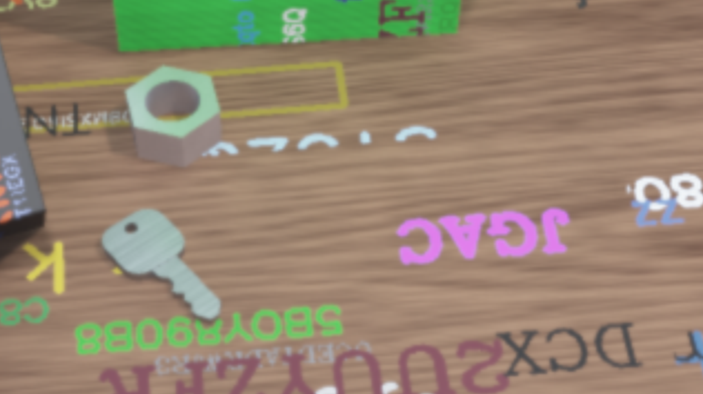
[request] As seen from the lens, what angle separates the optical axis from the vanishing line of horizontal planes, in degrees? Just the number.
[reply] 50
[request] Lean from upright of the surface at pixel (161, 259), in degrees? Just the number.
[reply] 86
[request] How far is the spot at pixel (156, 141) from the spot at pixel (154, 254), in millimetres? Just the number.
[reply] 38
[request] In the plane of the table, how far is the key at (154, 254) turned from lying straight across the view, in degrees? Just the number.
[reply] 50
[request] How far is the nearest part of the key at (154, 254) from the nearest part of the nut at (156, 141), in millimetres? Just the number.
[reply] 20
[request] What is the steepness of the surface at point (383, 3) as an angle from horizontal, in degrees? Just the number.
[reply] 90
